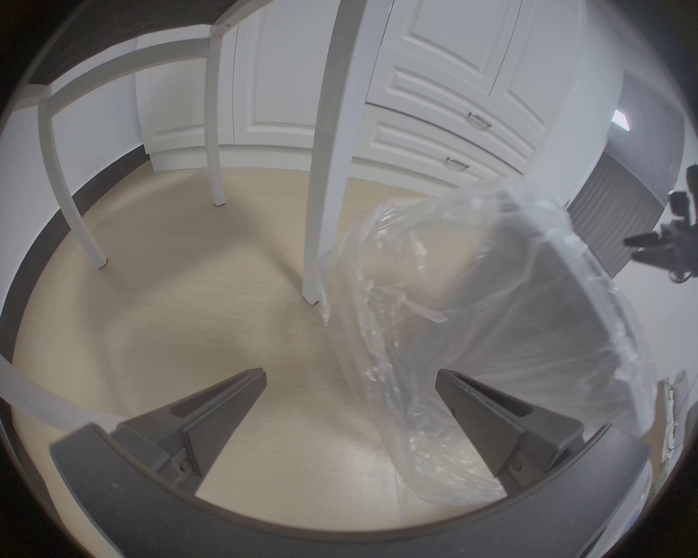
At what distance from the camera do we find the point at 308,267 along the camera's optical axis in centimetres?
23.5

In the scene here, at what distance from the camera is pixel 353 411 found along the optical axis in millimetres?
208

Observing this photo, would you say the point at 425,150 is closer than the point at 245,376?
No

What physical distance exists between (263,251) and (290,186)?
0.961ft

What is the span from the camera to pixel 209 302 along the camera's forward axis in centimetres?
25.1

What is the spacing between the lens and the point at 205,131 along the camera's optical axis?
0.870 feet

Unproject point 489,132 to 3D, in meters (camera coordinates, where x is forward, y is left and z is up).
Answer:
(0.473, -0.517, 0.540)

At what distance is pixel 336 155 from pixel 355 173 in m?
0.588

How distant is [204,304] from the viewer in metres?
0.247

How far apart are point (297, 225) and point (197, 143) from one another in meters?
0.532

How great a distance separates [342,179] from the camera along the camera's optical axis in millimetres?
152

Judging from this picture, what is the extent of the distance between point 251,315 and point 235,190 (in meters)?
0.408

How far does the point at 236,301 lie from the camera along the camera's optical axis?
264 mm

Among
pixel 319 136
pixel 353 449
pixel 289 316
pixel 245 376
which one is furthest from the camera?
pixel 289 316

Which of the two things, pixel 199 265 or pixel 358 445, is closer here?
pixel 358 445

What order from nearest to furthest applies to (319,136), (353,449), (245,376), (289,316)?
(245,376), (319,136), (353,449), (289,316)

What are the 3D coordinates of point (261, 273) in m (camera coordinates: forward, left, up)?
(0.307, 0.148, 0.011)

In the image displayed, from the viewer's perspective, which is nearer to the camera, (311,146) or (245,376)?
(245,376)

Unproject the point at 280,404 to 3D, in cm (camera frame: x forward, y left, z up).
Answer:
(19.4, 8.2, -14.9)

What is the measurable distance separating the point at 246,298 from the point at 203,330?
0.080 metres

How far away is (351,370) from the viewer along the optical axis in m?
0.243

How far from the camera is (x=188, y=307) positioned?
23.7 centimetres

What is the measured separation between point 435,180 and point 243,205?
27.26 inches
